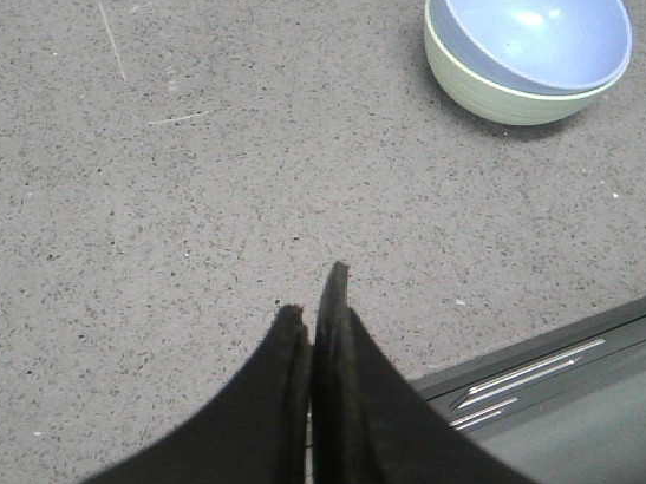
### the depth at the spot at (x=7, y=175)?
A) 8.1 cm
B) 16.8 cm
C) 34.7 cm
C)

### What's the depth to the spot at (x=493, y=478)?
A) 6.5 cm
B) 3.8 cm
A)

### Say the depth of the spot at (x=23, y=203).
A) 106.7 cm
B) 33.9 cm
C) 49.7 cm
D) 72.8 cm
B)

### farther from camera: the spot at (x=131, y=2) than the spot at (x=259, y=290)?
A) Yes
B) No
A)

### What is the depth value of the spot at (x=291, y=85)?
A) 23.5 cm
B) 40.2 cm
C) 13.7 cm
B)

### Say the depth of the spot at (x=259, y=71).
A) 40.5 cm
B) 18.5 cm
A)

